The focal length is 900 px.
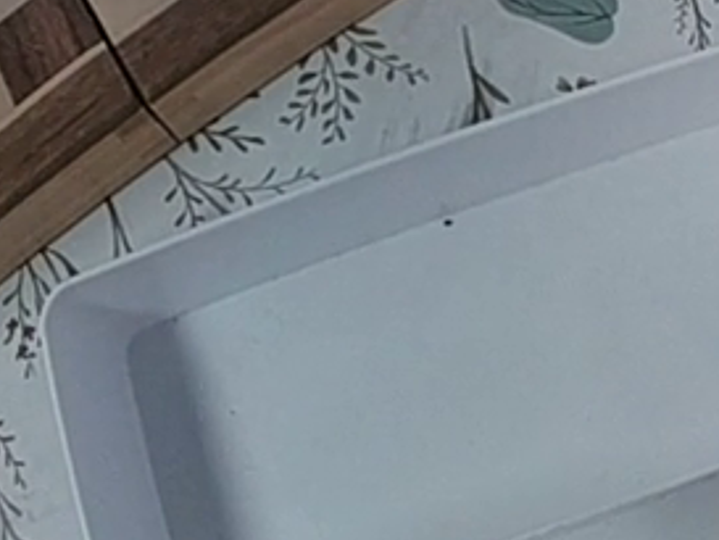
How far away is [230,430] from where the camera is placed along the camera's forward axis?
20.9cm

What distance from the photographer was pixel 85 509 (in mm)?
175

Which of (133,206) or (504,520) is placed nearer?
(504,520)

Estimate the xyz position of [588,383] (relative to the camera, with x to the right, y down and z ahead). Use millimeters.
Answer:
(51, 25, 193)

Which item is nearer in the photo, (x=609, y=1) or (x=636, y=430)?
(x=636, y=430)

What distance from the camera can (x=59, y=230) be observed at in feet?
0.774

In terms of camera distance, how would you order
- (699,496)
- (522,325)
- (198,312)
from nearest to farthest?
(699,496) → (522,325) → (198,312)

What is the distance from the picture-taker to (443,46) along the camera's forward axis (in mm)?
230

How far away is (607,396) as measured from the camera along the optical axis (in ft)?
0.627

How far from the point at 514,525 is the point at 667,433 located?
0.039 meters

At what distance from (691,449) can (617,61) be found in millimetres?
99

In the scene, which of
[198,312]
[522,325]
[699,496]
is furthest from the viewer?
[198,312]

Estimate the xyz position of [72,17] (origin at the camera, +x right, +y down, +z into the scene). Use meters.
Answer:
(-0.078, -0.068, 0.229)

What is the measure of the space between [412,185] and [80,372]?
0.281 ft

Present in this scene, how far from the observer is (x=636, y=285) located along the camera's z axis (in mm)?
197

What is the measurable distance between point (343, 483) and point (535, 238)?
7.2 cm

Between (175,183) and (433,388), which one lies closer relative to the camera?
(433,388)

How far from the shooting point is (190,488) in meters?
0.207

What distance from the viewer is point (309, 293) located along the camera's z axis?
0.705 ft

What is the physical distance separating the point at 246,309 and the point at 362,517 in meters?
0.058

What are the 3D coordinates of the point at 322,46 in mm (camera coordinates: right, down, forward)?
(-11, -60, 236)

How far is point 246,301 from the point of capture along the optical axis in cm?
21.8

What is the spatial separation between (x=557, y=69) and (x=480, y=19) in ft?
0.084
